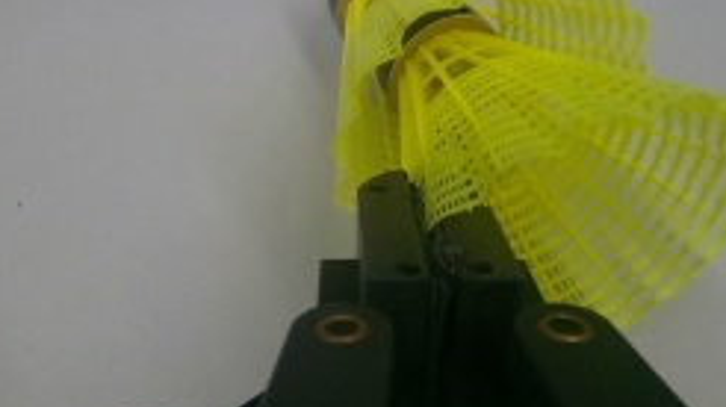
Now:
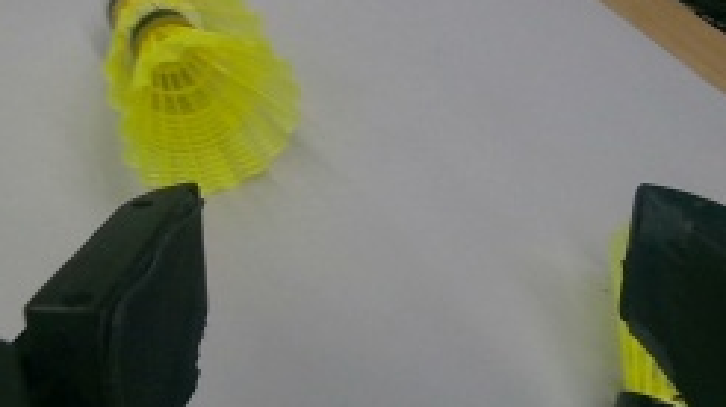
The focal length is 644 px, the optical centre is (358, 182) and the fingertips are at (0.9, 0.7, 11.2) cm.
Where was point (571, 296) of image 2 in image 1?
out of view
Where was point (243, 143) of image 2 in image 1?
[590, 259]
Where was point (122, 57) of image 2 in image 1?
[371, 82]
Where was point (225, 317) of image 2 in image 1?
out of view
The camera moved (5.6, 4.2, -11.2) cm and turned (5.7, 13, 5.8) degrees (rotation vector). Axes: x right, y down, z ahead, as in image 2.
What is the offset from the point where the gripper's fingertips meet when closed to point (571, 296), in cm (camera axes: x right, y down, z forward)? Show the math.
In image 1: out of view, so can't triangulate
Depth by eye: about 24.4 cm
Right of the camera = (x - centre x) * depth / focal length = (571 - 358) * 24.4 / 644 = 8.1 cm
Down from the camera = (y - centre y) * depth / focal length = (296 - 182) * 24.4 / 644 = 4.3 cm
Offset = (right, down, depth) - fingertips = (8.1, 4.3, 24.4) - (0.9, 0.7, 11.2) = (7.2, 3.6, 13.2) cm
If I closed now, would that point be between the fingertips? no
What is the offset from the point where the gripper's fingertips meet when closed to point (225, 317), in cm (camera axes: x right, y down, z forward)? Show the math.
In image 1: out of view, so can't triangulate
Depth by eye: about 21.1 cm
Right of the camera = (x - centre x) * depth / focal length = (225 - 358) * 21.1 / 644 = -4.4 cm
Down from the camera = (y - centre y) * depth / focal length = (317 - 182) * 21.1 / 644 = 4.4 cm
Offset = (right, down, depth) - fingertips = (-4.4, 4.4, 21.1) - (0.9, 0.7, 11.2) = (-5.3, 3.7, 9.9) cm
If I closed now, would that point be between the fingertips? no
